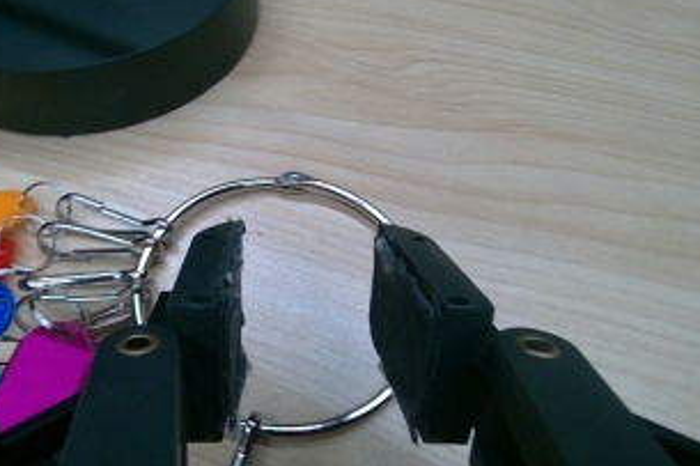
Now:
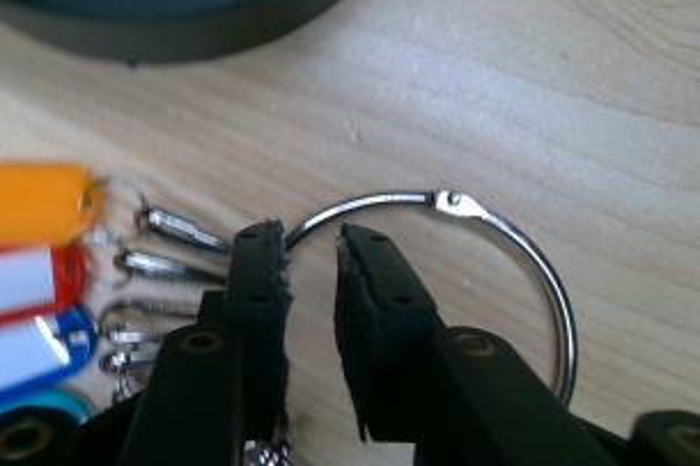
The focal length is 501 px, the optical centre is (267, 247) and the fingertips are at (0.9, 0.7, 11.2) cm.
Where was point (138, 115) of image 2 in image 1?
[69, 162]
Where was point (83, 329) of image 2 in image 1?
[5, 297]
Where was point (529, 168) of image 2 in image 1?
[348, 162]
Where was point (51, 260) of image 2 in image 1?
out of view
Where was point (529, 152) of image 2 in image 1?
[345, 154]
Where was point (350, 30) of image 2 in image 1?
[212, 106]
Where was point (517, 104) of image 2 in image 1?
[328, 130]
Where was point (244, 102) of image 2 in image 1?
[143, 148]
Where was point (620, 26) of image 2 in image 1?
[383, 89]
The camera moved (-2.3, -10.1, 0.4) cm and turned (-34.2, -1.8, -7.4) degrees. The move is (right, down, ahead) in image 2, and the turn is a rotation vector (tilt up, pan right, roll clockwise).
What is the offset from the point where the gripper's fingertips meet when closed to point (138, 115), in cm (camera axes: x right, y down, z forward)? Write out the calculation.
Match in image 1: (69, 162)
Lens distortion: small
With the camera's turn undone = (69, 162) rotated by (34.2, 1.8, 7.4) degrees = (57, -268)
Parallax in y = -268 − 115 = -383 px
Pixels from centre = -268 − 247 = -515 px
Depth = (focal length × move down − pixels from centre × move ahead) ÷ parallax = (501 × (-10.1) − (-515) × 0.4) ÷ (-383) = (-5060.1 − (-206)) ÷ (-383) = -4854.1 ÷ (-383) = 12.7 cm
Right of the camera = (x − centre x) × depth ÷ focal length = (138 − 267) × 12.7 ÷ 501 = -3.3 cm
Down from the camera = (y − centre y) × depth ÷ focal length = (115 − 247) × 12.7 ÷ 501 = -3.3 cm
From the fingertips = (right, down, depth) − fingertips = (-3.3, -3.3, 12.7) − (0.9, 0.7, 11.2) = (-4.2, -4.0, 1.5) cm
Would the fingertips close on that exact spot? no
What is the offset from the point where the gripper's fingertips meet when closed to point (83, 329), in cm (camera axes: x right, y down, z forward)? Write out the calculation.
Match in image 1: (5, 297)
Lens distortion: small
With the camera's turn undone = (5, 297) rotated by (34.2, 1.8, 7.4) degrees = (3, -64)
Parallax in y = -64 − 329 = -393 px
Pixels from centre = -64 − 247 = -311 px
Depth = (focal length × move down − pixels from centre × move ahead) ÷ parallax = (501 × (-10.1) − (-311) × 0.4) ÷ (-393) = (-5060.1 − (-124.4)) ÷ (-393) = -4935.7 ÷ (-393) = 12.6 cm
Right of the camera = (x − centre x) × depth ÷ focal length = (83 − 267) × 12.6 ÷ 501 = -4.6 cm
Down from the camera = (y − centre y) × depth ÷ focal length = (329 − 247) × 12.6 ÷ 501 = 2.1 cm
From the fingertips = (right, down, depth) − fingertips = (-4.6, 2.1, 12.6) − (0.9, 0.7, 11.2) = (-5.5, 1.4, 1.4) cm
Would the fingertips close on that exact spot? no
